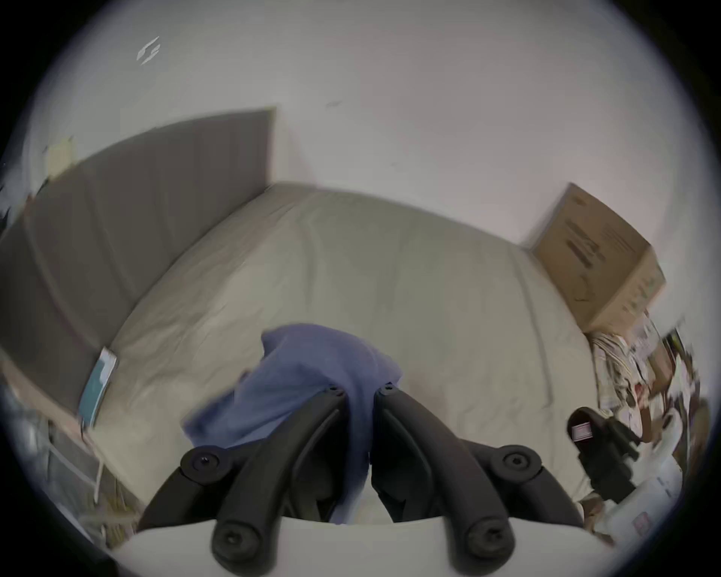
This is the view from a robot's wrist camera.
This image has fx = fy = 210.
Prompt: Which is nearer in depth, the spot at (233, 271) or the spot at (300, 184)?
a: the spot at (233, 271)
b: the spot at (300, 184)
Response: a

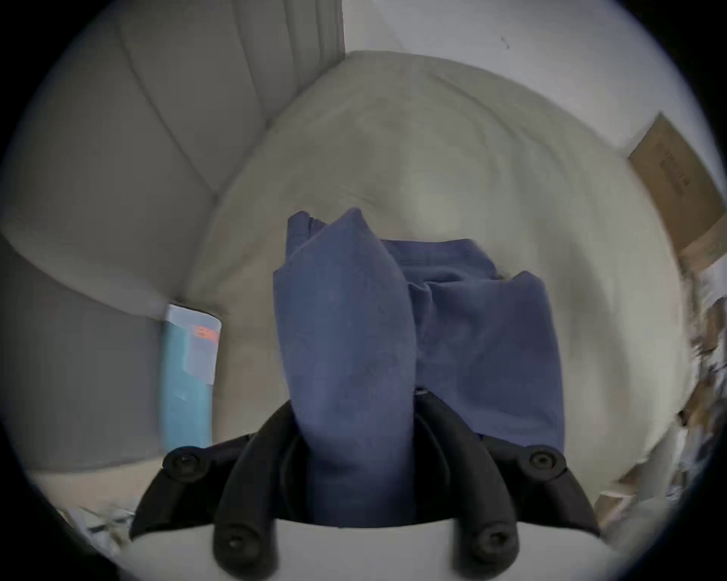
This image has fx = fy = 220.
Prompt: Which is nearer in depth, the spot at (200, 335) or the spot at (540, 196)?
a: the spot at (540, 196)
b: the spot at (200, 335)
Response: b

